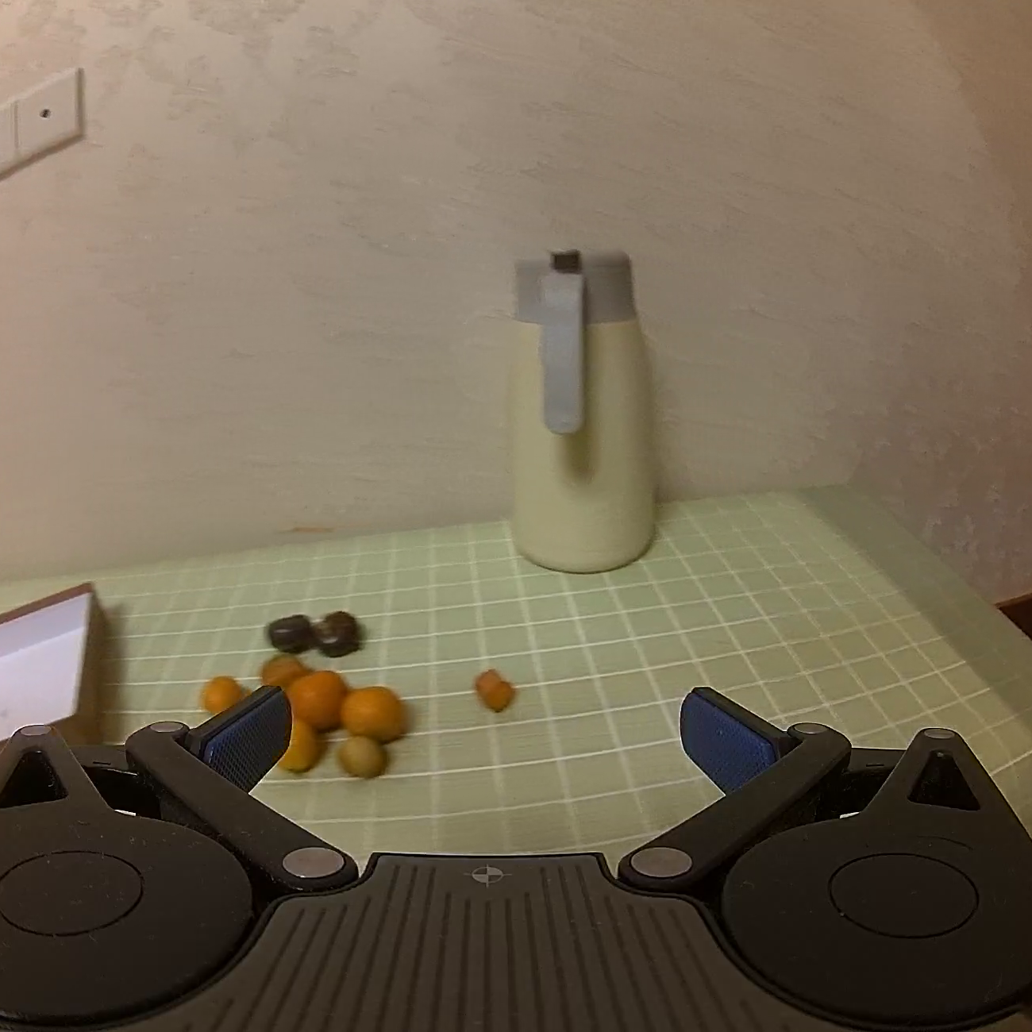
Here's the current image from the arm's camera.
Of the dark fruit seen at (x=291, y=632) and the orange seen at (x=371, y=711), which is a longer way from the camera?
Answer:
the dark fruit
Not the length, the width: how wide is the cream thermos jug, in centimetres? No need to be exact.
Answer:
12 cm
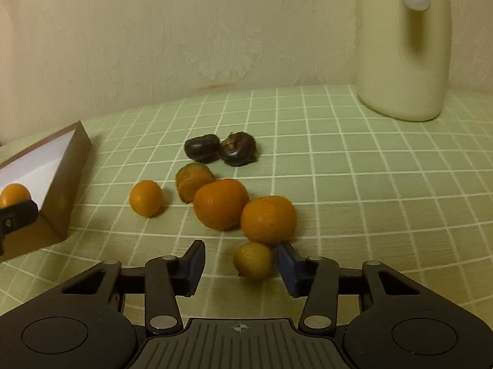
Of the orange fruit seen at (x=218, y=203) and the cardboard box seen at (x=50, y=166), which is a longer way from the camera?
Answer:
the cardboard box
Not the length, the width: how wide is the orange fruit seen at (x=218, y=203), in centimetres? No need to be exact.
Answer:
4 cm
